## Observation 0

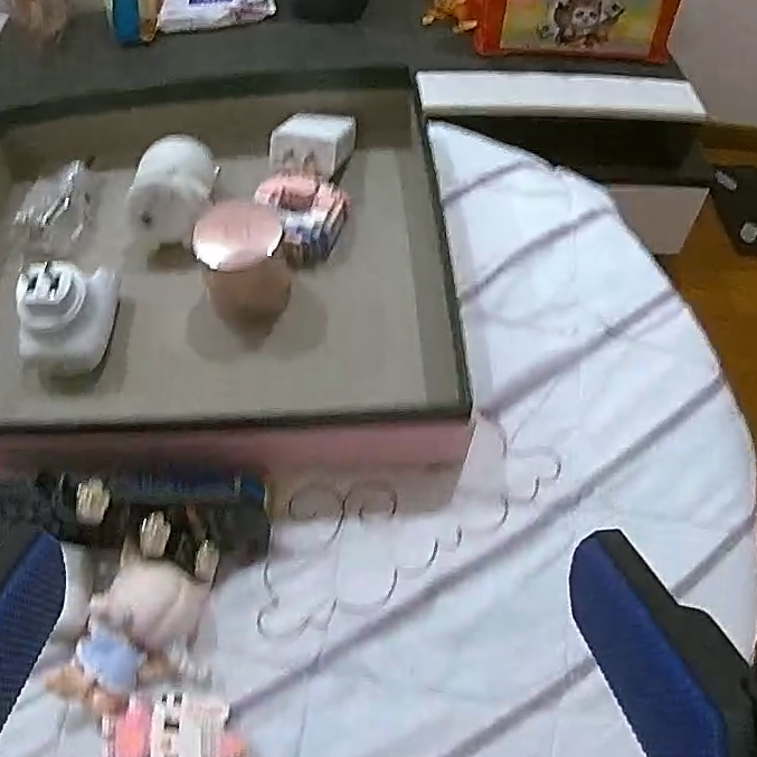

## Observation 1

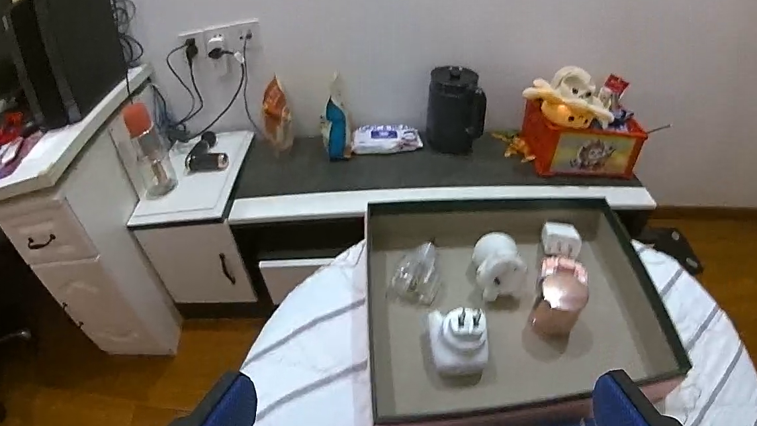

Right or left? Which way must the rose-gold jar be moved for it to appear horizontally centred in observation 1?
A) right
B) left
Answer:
B)
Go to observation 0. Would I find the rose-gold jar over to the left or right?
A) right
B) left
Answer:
B)
